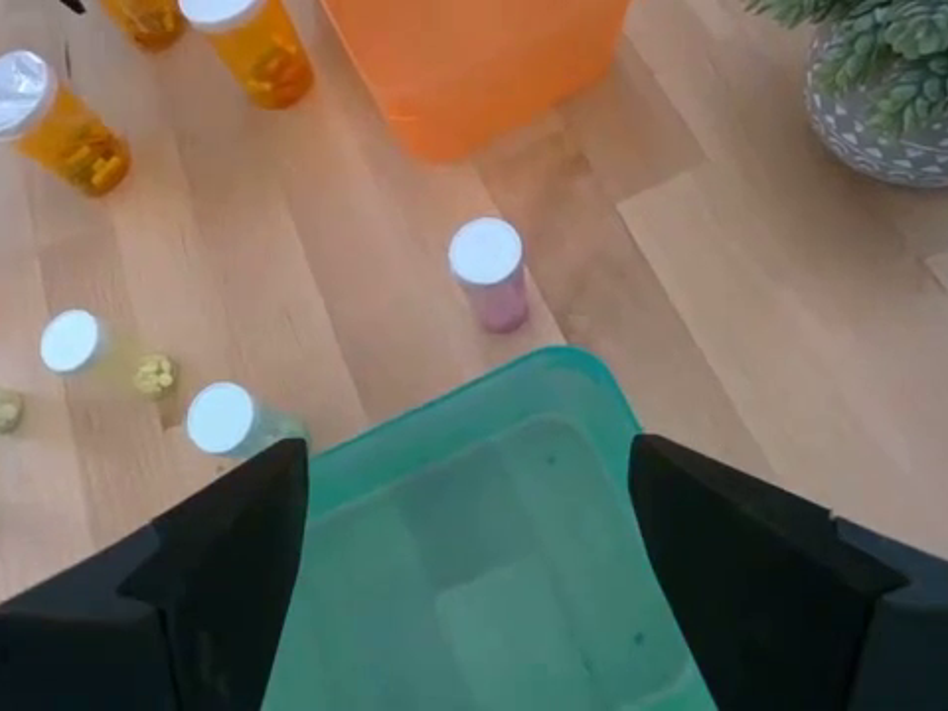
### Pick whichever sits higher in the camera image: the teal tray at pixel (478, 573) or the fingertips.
The fingertips are higher in the camera image.

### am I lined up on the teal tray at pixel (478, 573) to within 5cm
no

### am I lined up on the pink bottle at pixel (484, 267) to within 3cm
yes

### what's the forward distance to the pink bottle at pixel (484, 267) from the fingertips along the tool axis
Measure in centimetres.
Still 12.9cm.

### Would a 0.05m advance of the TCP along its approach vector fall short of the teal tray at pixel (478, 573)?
yes

